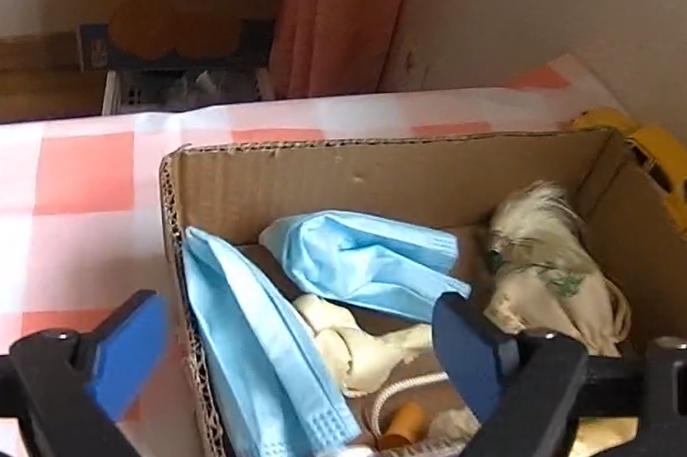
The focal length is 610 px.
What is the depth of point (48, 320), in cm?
26.1
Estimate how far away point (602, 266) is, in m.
0.30
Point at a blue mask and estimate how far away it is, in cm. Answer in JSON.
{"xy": [281, 404], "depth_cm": 17.9}
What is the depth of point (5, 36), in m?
1.14
